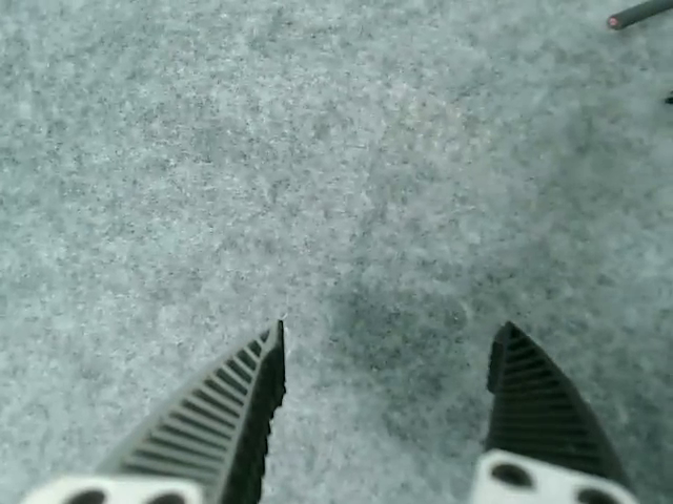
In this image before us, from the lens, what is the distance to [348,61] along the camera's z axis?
14.7 centimetres

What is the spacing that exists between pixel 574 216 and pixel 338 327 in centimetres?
7.6

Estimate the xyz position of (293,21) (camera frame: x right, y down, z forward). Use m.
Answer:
(-0.013, -0.073, 0.150)

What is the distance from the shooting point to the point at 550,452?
0.262 feet

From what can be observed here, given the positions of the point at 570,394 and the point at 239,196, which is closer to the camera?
the point at 570,394

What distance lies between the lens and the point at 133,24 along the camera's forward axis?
6.12 inches

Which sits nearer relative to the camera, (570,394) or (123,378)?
(570,394)

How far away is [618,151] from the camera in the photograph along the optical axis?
138 mm

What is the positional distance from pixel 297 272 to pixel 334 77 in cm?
6.2

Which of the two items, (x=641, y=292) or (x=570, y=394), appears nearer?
(x=570, y=394)

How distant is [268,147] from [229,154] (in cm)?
1.3

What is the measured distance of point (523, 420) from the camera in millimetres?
89

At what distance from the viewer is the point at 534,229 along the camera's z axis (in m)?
0.139

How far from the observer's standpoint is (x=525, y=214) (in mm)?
140

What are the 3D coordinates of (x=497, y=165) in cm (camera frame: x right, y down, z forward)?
(4.9, -2.7, 14.1)

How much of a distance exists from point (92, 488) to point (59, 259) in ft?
0.345

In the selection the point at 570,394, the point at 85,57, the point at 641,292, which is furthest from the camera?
the point at 85,57

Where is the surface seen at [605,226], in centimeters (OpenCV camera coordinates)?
(7.8, -0.8, 13.7)

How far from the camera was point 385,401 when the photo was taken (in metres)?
0.141

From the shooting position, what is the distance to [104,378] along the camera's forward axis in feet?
0.499

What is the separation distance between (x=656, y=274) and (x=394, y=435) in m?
0.088

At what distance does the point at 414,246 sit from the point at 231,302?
0.195ft

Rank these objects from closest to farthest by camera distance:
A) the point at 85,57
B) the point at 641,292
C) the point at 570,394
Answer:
the point at 570,394
the point at 641,292
the point at 85,57
